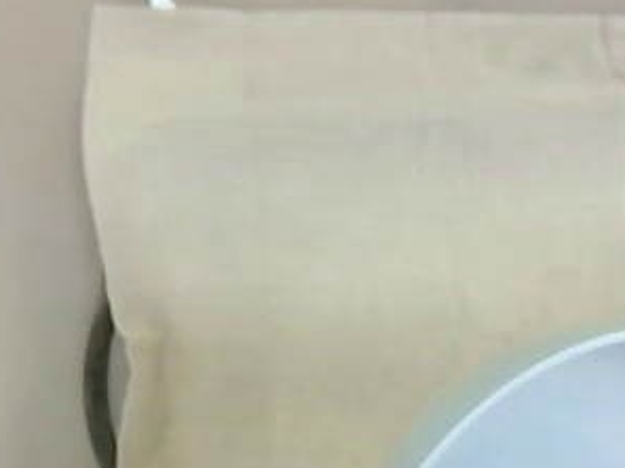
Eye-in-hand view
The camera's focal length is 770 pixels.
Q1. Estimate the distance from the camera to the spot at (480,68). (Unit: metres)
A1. about 0.446 meters

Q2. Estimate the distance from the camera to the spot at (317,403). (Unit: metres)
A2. about 0.398 meters

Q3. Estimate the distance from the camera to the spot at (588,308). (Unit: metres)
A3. about 0.428 meters

